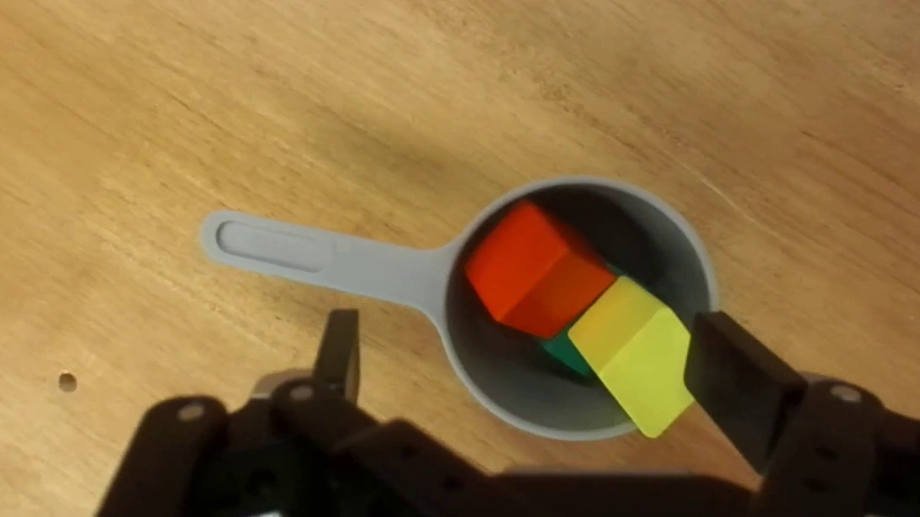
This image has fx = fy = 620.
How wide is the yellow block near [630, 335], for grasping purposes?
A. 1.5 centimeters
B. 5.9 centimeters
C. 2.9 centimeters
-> C
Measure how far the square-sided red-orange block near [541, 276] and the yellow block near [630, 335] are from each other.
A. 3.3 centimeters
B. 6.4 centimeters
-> A
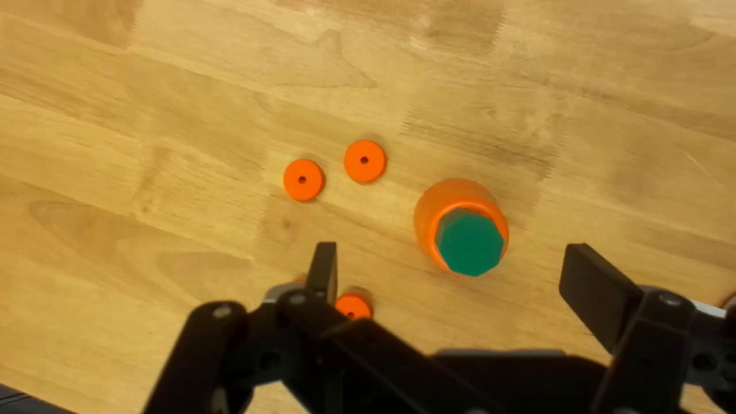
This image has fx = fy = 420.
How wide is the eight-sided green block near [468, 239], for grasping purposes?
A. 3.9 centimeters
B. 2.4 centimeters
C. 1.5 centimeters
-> A
